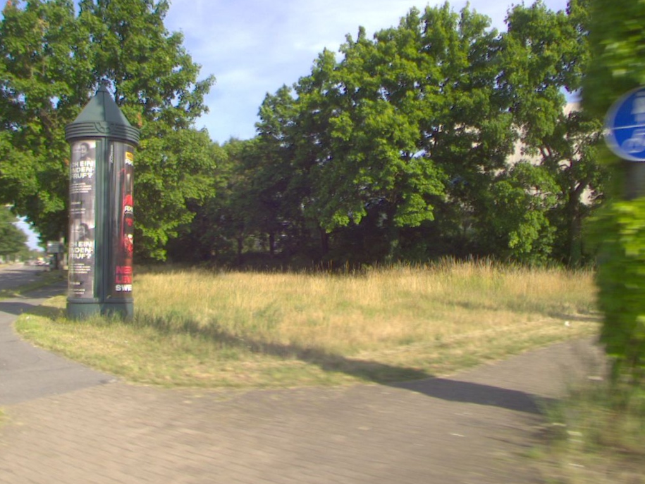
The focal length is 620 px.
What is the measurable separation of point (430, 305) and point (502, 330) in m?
3.89

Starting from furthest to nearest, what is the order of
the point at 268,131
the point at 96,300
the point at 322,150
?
the point at 268,131, the point at 322,150, the point at 96,300

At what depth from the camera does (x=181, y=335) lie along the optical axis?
1016cm

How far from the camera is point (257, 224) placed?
159ft

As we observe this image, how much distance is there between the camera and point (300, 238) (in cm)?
5069

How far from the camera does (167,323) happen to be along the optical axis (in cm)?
1166

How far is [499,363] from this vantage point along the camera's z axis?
8.51 m

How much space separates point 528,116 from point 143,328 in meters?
21.6

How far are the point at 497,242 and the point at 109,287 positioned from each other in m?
21.4

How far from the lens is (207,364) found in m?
8.44

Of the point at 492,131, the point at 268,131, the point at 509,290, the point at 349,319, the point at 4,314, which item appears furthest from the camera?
the point at 268,131

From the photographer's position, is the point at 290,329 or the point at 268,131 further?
the point at 268,131

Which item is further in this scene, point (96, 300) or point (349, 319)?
point (96, 300)

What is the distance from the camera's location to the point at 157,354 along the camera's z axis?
29.8 feet

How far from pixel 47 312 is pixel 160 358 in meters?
9.14

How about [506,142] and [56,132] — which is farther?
[506,142]

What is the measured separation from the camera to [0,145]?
66.9 ft

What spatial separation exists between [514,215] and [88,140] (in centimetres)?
1952

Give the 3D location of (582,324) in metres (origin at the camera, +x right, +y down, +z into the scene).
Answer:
(5.42, 1.69, 13.68)

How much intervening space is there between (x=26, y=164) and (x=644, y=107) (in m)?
19.5

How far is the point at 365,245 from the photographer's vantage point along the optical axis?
37277mm

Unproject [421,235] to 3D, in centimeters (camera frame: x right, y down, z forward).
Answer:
(591, -38, 3849)

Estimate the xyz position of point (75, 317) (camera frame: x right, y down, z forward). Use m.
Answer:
(-5.51, 1.62, 13.36)
